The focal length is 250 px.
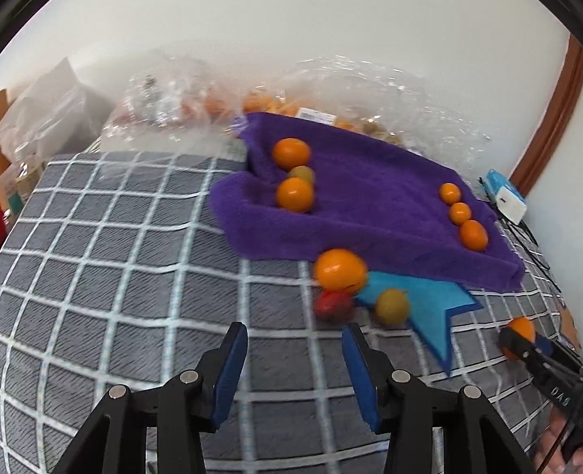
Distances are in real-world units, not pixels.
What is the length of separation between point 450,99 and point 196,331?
60.2cm

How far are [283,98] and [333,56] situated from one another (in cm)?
11.1

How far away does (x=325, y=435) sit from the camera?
10.1 cm

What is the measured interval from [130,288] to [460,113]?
0.647 m

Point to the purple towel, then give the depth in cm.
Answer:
(380, 210), 25.2 cm

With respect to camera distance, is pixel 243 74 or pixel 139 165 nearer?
pixel 139 165

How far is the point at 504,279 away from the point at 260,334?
0.918 ft

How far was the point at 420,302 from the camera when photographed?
0.184 m

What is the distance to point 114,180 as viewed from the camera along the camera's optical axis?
7.70 inches

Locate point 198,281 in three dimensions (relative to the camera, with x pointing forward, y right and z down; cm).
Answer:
(15.1, -5.9, 2.8)

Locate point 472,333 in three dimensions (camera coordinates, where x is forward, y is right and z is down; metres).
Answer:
(0.171, 0.165, 0.082)

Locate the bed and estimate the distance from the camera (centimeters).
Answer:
(95, 267), 13.8 centimeters

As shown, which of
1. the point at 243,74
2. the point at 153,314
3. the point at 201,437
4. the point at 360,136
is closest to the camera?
the point at 201,437

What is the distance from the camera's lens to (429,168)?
1.118 ft

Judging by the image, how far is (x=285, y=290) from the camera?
0.165 meters

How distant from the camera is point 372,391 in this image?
0.065 m

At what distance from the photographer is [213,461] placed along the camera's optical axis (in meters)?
0.079

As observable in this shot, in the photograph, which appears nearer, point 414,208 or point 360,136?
point 414,208

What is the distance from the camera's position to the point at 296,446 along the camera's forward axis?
9.4cm
